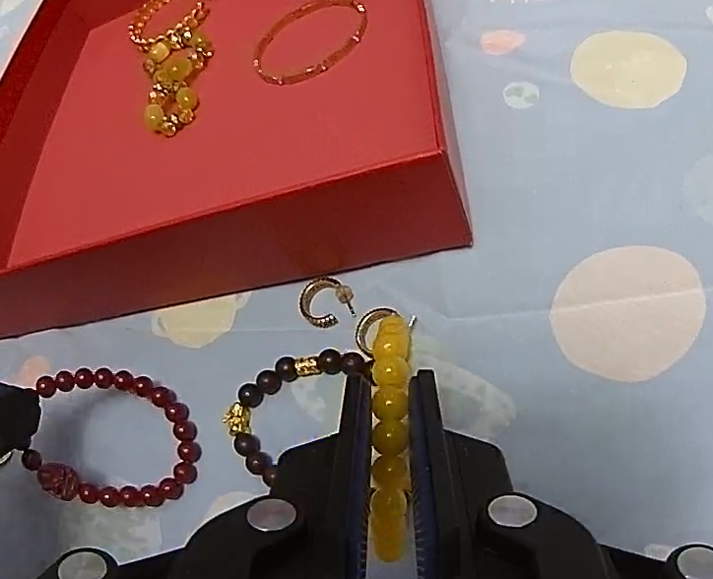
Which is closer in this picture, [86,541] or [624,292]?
[624,292]

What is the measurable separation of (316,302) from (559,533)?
14.9 centimetres

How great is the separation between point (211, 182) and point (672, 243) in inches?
7.40

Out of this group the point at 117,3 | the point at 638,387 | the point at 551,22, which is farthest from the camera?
the point at 117,3

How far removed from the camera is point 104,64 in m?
0.34

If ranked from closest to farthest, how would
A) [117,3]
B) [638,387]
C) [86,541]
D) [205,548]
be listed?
1. [205,548]
2. [638,387]
3. [86,541]
4. [117,3]

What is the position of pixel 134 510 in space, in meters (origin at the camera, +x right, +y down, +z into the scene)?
(-0.081, 0.081, 0.202)

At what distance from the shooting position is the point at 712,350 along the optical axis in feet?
0.53

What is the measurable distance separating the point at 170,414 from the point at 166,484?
2.7 centimetres

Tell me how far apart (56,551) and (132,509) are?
44 millimetres

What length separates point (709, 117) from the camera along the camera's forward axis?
193 mm

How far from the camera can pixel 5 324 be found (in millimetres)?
248

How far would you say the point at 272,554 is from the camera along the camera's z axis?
76mm

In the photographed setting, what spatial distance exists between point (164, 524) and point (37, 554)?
0.07 m

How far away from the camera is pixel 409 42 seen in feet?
0.85

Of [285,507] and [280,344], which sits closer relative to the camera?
[285,507]

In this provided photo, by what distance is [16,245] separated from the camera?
0.956 ft

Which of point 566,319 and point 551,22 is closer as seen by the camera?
point 566,319

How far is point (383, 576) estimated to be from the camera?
16.6 cm

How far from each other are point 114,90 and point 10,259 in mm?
116

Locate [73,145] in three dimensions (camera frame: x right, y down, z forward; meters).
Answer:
(-0.162, -0.079, 0.314)

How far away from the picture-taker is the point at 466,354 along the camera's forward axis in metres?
0.19

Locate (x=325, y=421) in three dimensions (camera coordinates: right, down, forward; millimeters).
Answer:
(-10, 43, 194)
